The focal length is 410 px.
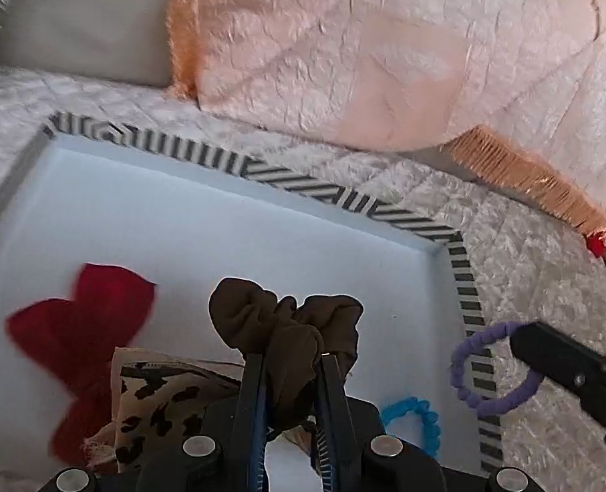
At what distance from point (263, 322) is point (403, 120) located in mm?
316

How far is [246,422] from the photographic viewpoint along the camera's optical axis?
0.272 ft

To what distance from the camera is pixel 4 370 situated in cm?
17.0

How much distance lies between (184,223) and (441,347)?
0.677ft

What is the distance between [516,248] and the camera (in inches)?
16.71

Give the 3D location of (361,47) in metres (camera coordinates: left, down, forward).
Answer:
(-0.054, -0.182, 0.346)

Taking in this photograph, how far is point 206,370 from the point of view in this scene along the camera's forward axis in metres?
0.128

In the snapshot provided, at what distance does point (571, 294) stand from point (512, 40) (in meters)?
0.299

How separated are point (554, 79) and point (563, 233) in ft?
0.846

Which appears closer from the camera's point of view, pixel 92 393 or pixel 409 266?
pixel 92 393

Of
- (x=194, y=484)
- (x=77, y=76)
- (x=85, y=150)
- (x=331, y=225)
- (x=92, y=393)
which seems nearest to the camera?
(x=194, y=484)

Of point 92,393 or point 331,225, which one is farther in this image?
point 331,225

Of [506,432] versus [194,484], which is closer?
[194,484]

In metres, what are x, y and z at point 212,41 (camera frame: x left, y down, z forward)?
(0.078, -0.181, 0.325)

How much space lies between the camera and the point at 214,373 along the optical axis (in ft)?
0.418

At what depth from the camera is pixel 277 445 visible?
206mm

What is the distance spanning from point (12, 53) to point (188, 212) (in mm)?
297

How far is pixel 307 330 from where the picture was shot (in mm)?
119

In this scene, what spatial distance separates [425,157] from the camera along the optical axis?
0.438 metres

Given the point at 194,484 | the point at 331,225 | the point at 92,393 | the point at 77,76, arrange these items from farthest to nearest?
the point at 77,76 > the point at 331,225 > the point at 92,393 > the point at 194,484

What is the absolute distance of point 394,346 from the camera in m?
0.275

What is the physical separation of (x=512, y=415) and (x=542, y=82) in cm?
32.3

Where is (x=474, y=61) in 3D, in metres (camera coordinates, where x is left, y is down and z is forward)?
(-0.161, -0.175, 0.337)
